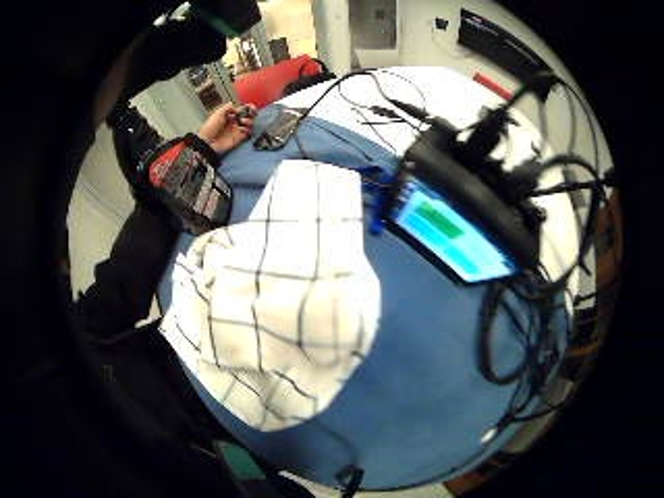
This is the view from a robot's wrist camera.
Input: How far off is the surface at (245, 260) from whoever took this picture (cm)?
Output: It's roughly 12.5cm from the lens.
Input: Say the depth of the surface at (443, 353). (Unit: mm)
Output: I'd estimate 123mm.
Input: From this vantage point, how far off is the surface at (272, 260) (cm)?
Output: Close to 12.6cm.
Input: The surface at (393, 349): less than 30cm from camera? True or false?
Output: True
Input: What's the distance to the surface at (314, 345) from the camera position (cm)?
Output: It's roughly 10.5cm from the lens.
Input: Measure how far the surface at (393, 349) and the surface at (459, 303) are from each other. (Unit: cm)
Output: Just about 9.0cm.
